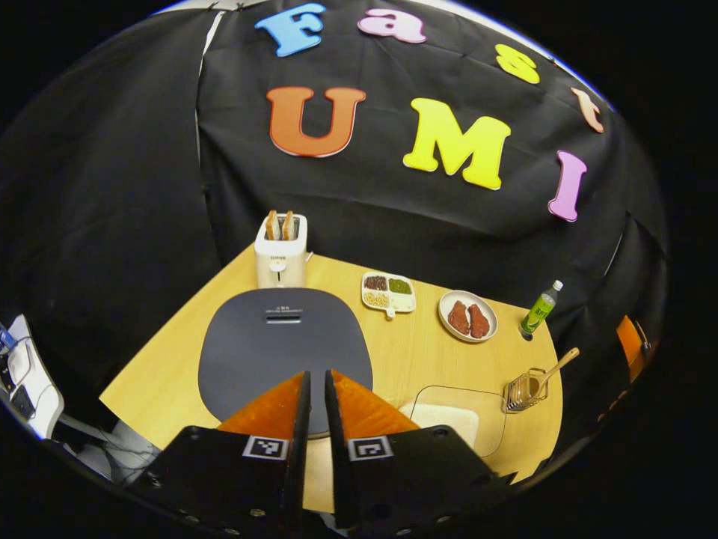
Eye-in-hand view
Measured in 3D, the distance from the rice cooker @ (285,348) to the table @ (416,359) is thirty-two centimetres.
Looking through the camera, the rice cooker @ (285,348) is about twenty-six centimetres away.
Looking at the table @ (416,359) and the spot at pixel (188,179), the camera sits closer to the table @ (416,359).
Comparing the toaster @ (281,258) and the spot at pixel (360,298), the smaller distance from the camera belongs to the toaster @ (281,258).
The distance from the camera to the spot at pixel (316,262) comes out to seventy-one centimetres.
